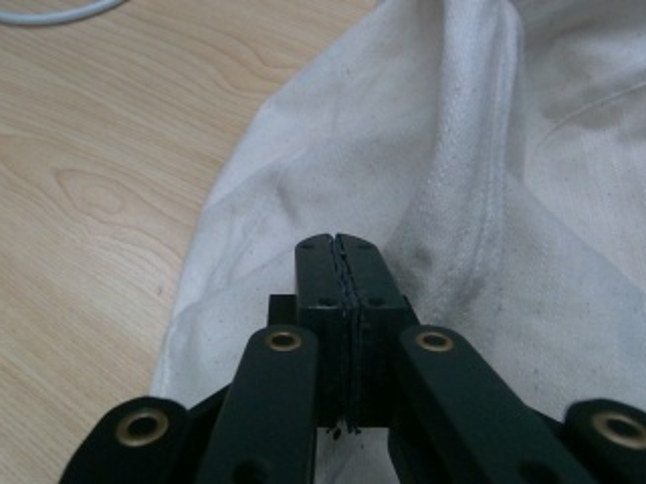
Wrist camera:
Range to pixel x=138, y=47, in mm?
259 mm
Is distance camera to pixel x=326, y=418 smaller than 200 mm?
yes
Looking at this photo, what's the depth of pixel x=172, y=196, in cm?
20.2 cm
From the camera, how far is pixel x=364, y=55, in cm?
18.5 cm
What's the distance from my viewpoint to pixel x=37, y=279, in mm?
178 mm
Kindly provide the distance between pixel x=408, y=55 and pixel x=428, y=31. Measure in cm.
1.2 cm
